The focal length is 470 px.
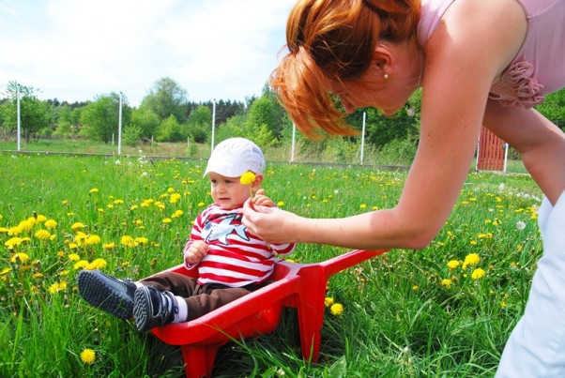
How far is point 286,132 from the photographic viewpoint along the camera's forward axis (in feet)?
51.9

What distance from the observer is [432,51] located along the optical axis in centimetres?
99

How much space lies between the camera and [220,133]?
14.3m

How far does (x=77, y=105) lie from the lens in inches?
1524

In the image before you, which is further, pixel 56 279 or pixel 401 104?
pixel 56 279

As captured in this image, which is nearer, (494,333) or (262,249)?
(494,333)

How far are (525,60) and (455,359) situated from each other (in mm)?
996

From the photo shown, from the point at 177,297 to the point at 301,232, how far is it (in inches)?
22.8

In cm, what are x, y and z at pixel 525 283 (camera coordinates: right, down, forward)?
(103, 40, 201)

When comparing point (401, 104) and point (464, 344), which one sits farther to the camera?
point (464, 344)

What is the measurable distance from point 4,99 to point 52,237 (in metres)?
13.3

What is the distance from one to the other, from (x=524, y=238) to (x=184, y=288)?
187 centimetres

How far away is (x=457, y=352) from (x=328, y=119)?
0.88 metres

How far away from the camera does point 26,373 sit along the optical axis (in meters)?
1.27

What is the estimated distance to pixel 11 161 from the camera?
22.1 feet

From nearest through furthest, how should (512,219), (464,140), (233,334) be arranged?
(464,140), (233,334), (512,219)

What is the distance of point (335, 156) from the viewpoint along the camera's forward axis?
1463 cm

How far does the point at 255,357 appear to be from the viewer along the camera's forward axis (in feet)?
5.03

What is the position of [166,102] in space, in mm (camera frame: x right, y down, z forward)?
(-10795, -8042, 44031)

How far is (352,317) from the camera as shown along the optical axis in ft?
5.80

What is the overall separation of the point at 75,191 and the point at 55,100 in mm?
18771

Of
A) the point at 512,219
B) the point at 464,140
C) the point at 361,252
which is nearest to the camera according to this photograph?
the point at 464,140

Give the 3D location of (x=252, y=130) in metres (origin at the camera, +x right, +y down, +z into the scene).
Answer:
(-1.09, -2.15, 17.48)
